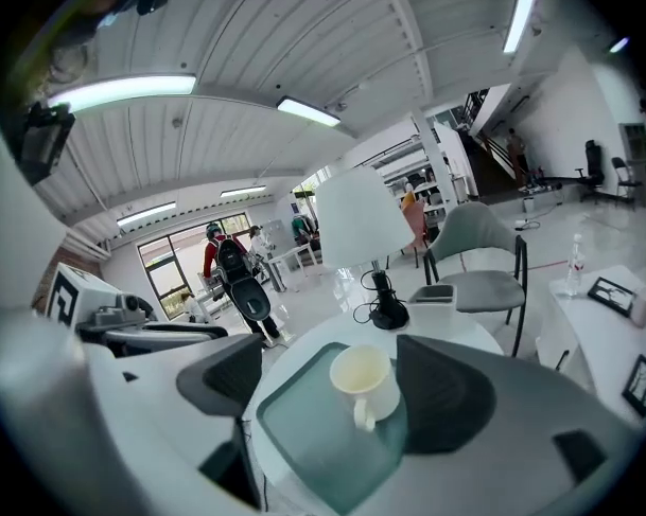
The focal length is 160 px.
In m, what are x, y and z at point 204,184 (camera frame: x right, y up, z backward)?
(-2.348, 1.442, -2.593)

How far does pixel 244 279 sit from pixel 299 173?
3.885 m

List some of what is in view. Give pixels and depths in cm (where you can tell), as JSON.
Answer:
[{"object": "cup", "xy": [363, 381]}, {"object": "chair", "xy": [479, 252]}, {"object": "table lamp", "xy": [363, 220], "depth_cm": 26.6}]

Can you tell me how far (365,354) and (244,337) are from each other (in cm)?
18.7

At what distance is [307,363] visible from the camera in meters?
0.331

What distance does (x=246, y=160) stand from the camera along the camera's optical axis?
9.303 ft

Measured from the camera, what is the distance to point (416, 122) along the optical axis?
7.574ft

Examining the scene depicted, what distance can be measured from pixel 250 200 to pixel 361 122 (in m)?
3.679

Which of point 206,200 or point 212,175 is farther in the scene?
point 206,200

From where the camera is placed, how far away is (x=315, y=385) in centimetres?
27.4

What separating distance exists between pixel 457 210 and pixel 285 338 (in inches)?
75.90

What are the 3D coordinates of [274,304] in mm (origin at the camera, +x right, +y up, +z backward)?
(-884, -846, -2780)

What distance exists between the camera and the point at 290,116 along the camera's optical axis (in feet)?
6.759

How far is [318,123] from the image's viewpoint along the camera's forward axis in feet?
8.167

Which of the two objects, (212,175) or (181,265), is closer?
(212,175)

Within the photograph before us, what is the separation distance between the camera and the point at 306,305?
2.328 meters

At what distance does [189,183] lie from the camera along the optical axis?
7.759 ft
